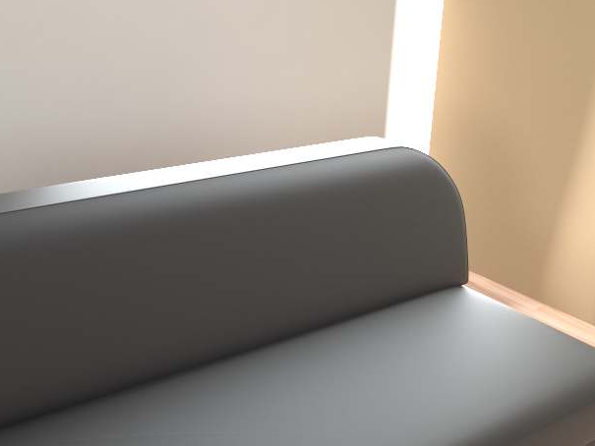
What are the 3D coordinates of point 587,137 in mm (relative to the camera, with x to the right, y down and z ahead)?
(1107, -332, 3336)

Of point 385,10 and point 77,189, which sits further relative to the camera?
point 385,10

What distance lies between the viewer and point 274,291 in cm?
217

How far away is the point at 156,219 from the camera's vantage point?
2.03 metres

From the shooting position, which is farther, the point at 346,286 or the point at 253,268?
the point at 346,286

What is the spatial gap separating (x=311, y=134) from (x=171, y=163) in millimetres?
656

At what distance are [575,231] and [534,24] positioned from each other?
834 mm

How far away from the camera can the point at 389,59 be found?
3.65 meters

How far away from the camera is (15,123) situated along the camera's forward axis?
268 centimetres

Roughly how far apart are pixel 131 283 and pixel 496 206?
2.18 meters

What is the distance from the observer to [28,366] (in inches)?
70.2

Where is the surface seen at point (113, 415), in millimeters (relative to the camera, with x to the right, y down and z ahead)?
(-380, 394, 1827)

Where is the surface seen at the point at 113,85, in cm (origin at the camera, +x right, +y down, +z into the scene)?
(-62, -46, 286)

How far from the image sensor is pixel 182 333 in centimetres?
200

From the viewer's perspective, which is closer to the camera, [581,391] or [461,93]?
[581,391]

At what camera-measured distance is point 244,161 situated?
92.1 inches

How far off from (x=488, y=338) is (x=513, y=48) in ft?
5.42

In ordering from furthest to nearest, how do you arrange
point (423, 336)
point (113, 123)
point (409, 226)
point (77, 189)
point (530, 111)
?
point (530, 111), point (113, 123), point (409, 226), point (423, 336), point (77, 189)

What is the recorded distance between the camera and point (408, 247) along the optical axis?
246cm

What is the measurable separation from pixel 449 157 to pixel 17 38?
2034mm

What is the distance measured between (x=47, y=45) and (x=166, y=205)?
93 cm

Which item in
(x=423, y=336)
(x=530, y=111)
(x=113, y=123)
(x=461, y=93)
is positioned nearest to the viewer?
(x=423, y=336)

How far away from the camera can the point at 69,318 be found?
185 centimetres
